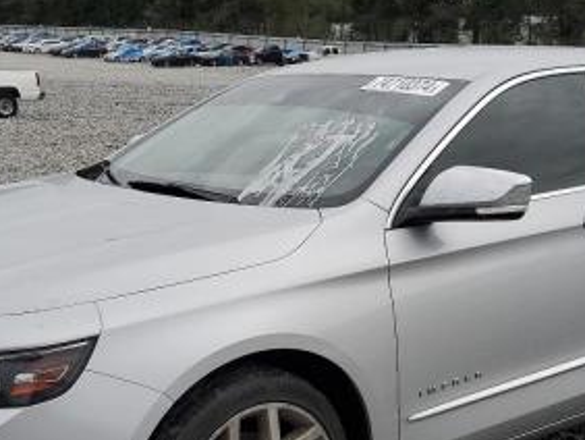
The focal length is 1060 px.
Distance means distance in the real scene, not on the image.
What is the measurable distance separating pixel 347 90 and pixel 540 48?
90cm

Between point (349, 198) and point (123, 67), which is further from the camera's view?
point (123, 67)

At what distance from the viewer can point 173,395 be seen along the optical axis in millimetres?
2699

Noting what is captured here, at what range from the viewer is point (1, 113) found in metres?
22.4

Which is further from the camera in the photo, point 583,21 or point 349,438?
point 583,21

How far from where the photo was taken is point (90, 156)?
15012 millimetres

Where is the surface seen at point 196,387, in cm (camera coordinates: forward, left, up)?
(280, 26, -45)

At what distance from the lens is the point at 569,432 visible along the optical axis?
4515mm

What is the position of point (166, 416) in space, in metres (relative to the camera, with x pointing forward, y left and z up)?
(2.75, 0.33, -0.51)

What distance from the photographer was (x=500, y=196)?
3090 mm

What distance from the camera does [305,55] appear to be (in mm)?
62350

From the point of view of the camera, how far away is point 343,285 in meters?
3.08

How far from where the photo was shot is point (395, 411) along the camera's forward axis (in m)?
3.19

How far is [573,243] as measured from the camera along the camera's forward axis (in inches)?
145

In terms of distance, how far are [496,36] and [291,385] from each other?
247 feet

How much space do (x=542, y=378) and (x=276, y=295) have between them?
1.18 m

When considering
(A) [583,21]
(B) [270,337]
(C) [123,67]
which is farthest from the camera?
(A) [583,21]

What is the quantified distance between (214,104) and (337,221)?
137 centimetres

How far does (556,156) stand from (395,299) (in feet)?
3.34

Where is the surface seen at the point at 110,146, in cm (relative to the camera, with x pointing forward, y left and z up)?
(1637, 276, 110)

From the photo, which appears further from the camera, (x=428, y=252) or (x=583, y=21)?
(x=583, y=21)

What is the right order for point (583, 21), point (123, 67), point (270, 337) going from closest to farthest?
point (270, 337) < point (123, 67) < point (583, 21)

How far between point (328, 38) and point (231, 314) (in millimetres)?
80014
